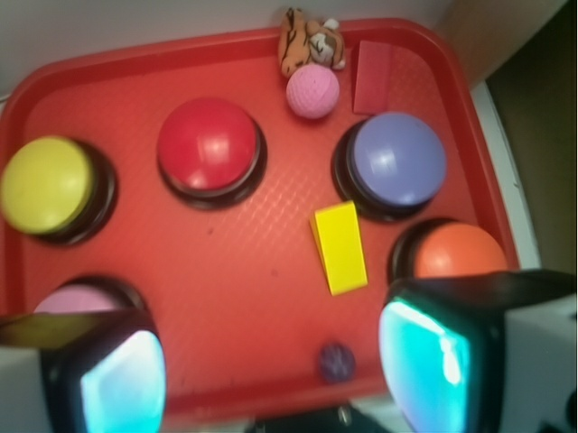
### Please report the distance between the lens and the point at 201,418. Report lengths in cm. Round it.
Approximately 20 centimeters.

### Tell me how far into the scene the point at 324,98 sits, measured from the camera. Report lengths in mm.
Approximately 222 millimeters.

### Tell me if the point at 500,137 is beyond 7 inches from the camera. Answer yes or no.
Yes.

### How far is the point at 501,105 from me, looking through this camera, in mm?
Approximately 266 millimeters.

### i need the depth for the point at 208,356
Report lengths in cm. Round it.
Approximately 22 centimeters.

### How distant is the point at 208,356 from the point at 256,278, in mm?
Approximately 69 millimeters.

